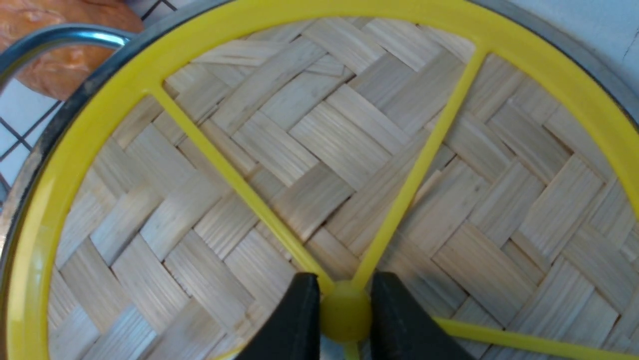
**I need the actual distance from the spot at pixel [204, 199] to the spot at pixel [243, 71], not the on-screen one.**
51 mm

**Report the point-to-point distance between the spot at pixel [335, 150] and the spot at pixel [346, 301].**
57 mm

**how far away is the spot at pixel [262, 304] from the spot at pixel [264, 248]**
17 mm

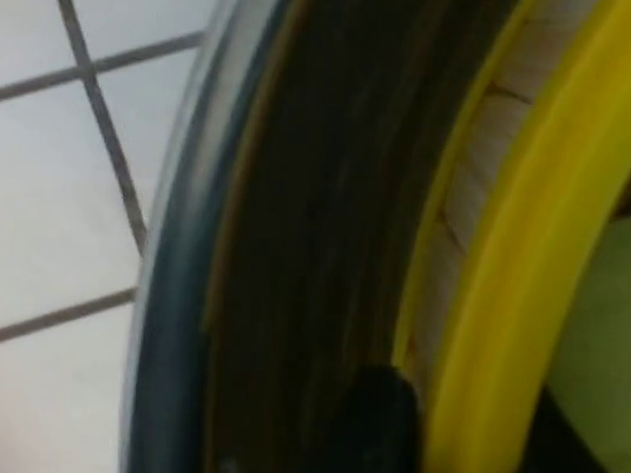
**I need the actual distance from the spot at pixel [164, 426] to the spot at pixel [20, 327], not the on-screen one.**
35 mm

**Report the point-to-point distance between the spot at pixel [349, 425] and the spot at pixel [616, 368].**
27 mm

**how far away is the spot at pixel [230, 135] from the spot at pixel [287, 118]**
8 mm

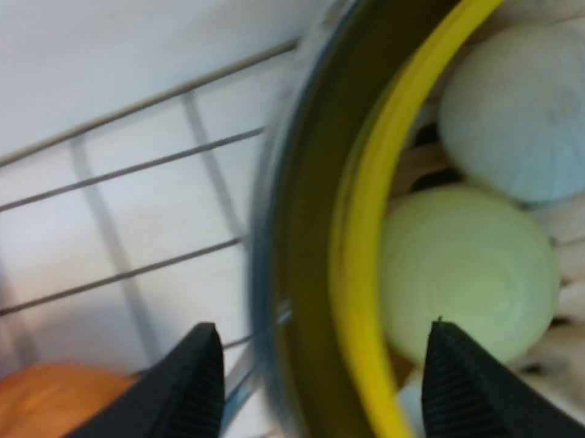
**I need the actual distance from the spot at pixel [62, 306] to the spot at pixel [183, 284], not the on-screen one.**
44 mm

**Report the point-to-point distance between the spot at pixel [298, 116] and the spot at pixel [74, 280].**
116 mm

**how far away is the spot at pixel [215, 89] from the spot at pixel [182, 319]**
82 mm

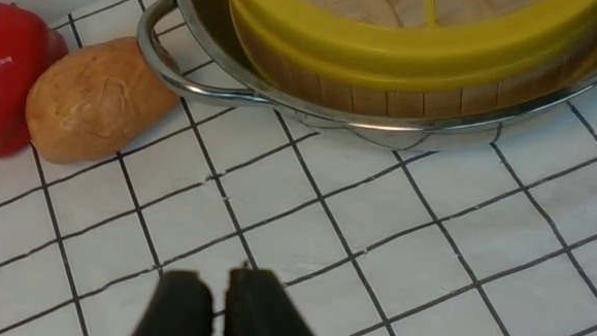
**I need the actual distance from the spot at pixel [256, 131] to the spot at pixel [138, 298], not the on-screen one.**
114 mm

**Report the point-to-point distance between the spot at pixel [286, 23] and the spot at pixel [121, 234].**
147 mm

**how far away is the spot at pixel [570, 236] from the spot at pixel [193, 303]**
386 mm

